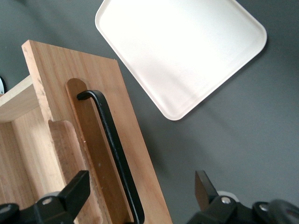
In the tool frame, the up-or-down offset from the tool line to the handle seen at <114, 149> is 0.014 metres up.
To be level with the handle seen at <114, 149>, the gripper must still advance 0.023 metres.
